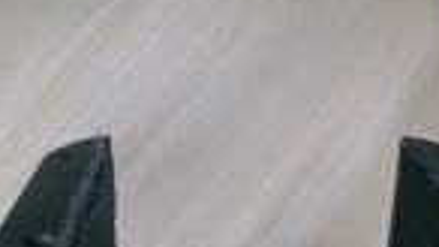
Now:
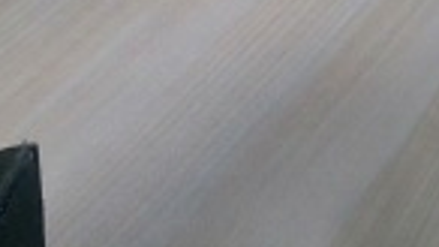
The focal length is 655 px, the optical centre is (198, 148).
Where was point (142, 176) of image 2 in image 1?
[335, 107]
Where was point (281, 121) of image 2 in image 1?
out of view
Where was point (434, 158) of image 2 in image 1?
out of view
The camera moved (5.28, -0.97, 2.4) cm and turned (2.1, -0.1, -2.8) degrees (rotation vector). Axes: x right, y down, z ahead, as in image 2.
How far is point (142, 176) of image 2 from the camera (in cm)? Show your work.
Match in image 1: (335, 107)
Lens distortion: small
With the camera's turn undone = (335, 107) rotated by (-2.1, 0.1, 2.8) degrees = (337, 138)
Parallax in x = 337 - 142 = 195 px
Pixels from centre = 337 - 198 = 139 px
Depth = (focal length * move right - pixels from centre * move ahead) / parallax = (655 * 5.28 - 139 * 2.4) / 195 = (3458.4 - 333.6) / 195 = 3124.8 / 195 = 16.0 cm
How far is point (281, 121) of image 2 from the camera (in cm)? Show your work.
Match in image 1: out of view, so can't triangulate
Depth by eye ~ 17.0 cm
